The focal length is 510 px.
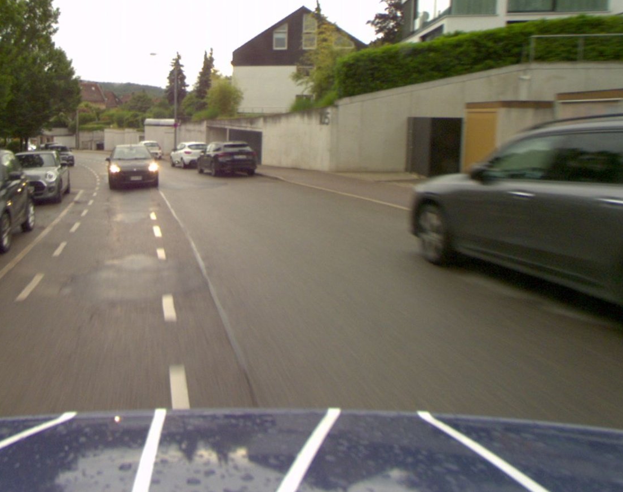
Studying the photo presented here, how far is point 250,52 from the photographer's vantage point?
144 feet

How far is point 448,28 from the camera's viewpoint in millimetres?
26892

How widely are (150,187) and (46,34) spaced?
6.11m

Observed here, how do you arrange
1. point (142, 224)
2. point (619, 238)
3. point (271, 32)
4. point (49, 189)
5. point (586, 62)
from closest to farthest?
1. point (619, 238)
2. point (142, 224)
3. point (49, 189)
4. point (586, 62)
5. point (271, 32)

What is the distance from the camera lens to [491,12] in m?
26.9

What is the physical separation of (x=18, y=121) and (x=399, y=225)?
3016 cm

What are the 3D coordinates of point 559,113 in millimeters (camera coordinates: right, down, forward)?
(5986, -3474, 14983)

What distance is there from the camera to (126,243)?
817 cm

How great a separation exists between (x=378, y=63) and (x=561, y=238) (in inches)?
668

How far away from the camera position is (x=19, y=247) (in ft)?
25.1

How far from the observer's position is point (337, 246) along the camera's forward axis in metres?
8.49

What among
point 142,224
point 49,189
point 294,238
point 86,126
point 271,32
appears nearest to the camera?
point 294,238

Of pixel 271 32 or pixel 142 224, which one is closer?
pixel 142 224

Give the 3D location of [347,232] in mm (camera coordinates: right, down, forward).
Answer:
(521, -256, 9626)

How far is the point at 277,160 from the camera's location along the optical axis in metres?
26.3

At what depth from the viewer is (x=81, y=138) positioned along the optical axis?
222 ft

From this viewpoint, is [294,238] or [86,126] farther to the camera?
[86,126]

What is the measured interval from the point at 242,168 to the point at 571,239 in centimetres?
1639

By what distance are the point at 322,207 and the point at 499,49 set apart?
12.1m

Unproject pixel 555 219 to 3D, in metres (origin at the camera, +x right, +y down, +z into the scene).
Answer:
(1.90, -0.27, 5.04)

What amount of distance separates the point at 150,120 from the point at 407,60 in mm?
36331

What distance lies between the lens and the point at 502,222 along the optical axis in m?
5.72

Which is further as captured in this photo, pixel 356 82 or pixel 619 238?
pixel 356 82
